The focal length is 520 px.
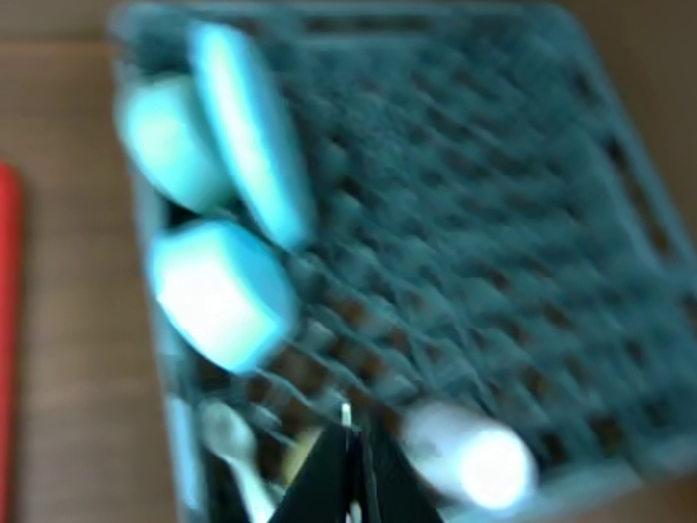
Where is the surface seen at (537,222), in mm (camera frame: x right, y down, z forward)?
(205, -43, 561)

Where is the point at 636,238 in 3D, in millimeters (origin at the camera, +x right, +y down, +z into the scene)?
(302, -24, 537)

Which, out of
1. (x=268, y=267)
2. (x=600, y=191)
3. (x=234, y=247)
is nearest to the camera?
(x=234, y=247)

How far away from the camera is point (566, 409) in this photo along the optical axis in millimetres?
485

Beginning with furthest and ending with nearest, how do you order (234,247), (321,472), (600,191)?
(600,191) → (234,247) → (321,472)

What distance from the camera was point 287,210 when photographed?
38.0 cm

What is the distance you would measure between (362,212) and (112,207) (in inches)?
9.35

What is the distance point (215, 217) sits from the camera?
445 mm

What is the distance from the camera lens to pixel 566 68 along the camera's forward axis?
601 mm

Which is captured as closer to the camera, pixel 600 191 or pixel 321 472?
pixel 321 472

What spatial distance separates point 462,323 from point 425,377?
0.067 meters

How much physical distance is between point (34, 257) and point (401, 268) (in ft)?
1.088

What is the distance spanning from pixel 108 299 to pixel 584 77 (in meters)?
0.549

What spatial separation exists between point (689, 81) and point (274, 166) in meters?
0.442

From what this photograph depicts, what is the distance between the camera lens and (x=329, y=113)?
0.538m

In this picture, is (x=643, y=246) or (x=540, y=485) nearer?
(x=540, y=485)

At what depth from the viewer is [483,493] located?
1.174ft

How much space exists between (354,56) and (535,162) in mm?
234

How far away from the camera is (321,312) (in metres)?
0.477

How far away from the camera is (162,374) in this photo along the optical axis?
44.5 cm

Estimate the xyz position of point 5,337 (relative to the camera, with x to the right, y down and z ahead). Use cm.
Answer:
(-28.2, 6.2, 42.7)

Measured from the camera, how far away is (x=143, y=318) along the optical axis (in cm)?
45.9

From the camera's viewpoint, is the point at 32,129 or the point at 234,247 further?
the point at 32,129
